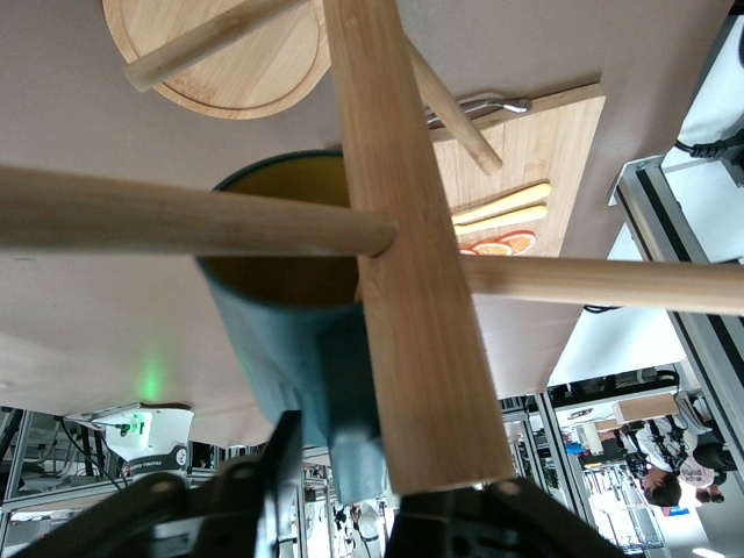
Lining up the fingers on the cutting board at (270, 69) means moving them 6.4 cm left and 19.9 cm up.
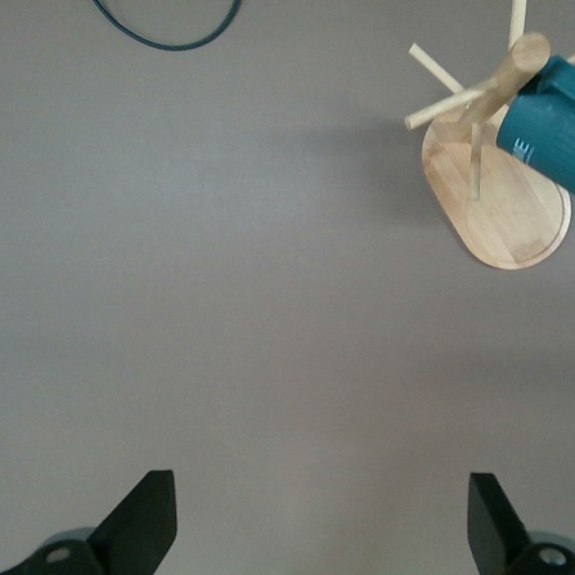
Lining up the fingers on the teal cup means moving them 16.9 cm right and 18.0 cm up.
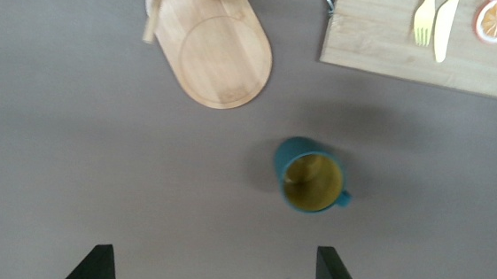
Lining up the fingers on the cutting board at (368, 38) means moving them 19.2 cm right and 16.9 cm up.
